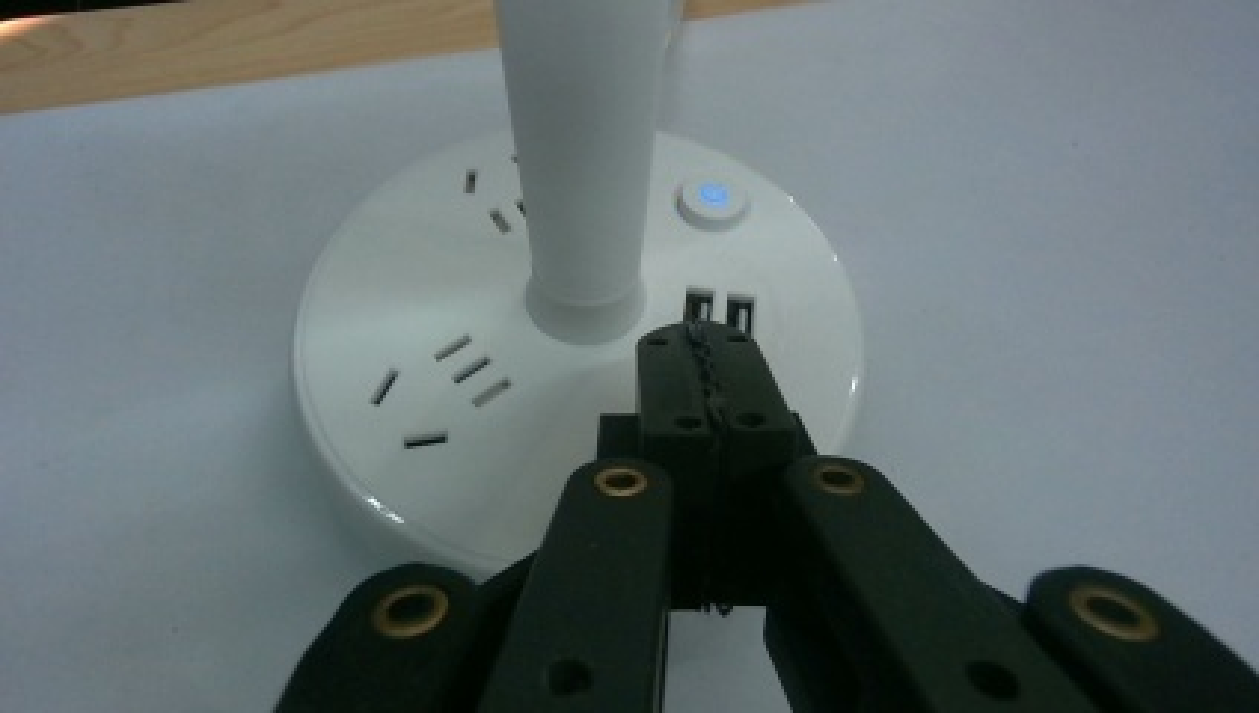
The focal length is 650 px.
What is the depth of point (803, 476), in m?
0.07
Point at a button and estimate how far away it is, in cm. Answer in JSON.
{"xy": [714, 200], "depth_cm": 14.5}
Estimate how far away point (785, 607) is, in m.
0.07
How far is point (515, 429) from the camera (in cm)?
11.4
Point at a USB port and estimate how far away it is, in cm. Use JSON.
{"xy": [740, 304], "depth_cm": 13.3}
